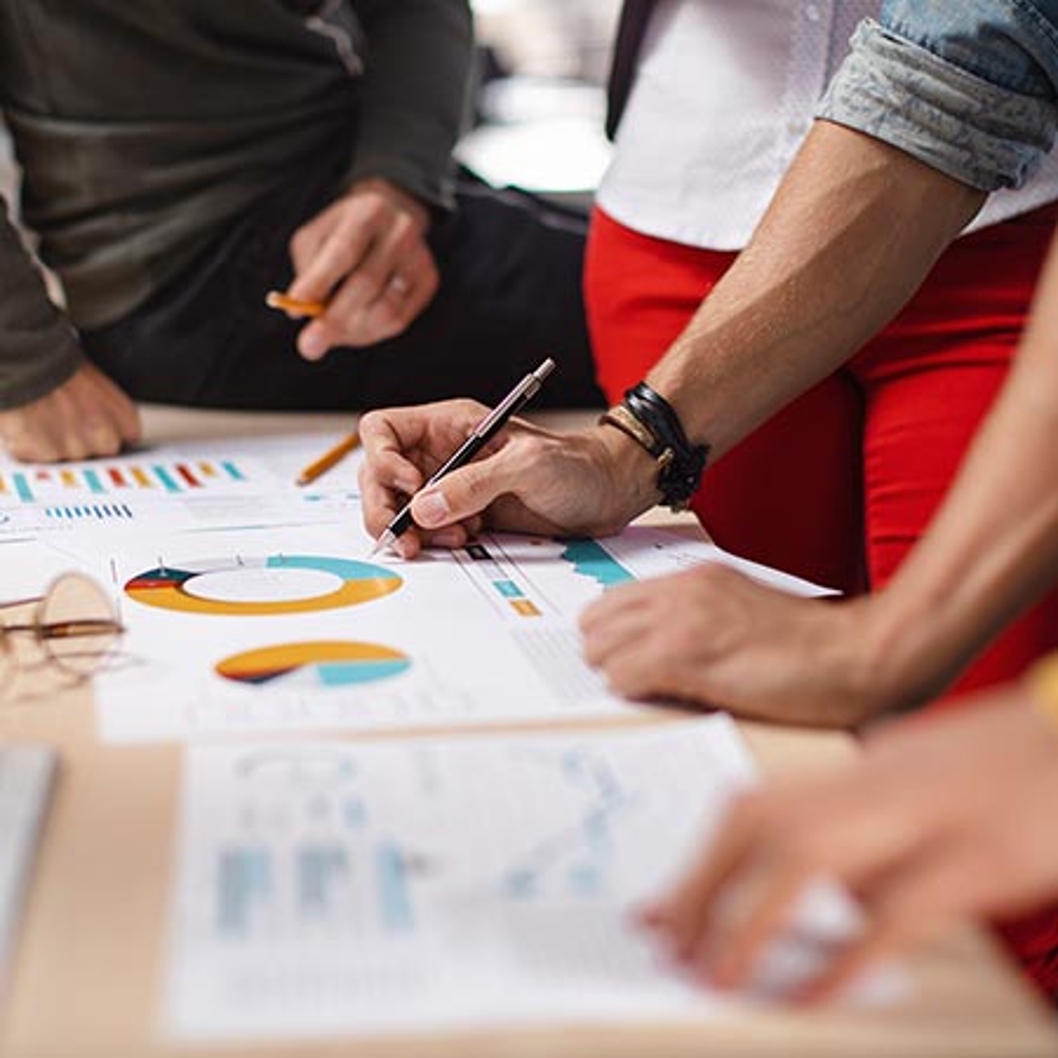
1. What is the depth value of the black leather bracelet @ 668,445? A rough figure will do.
Approximately 1.3 meters.
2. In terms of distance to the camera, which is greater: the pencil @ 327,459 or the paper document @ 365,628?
The pencil.
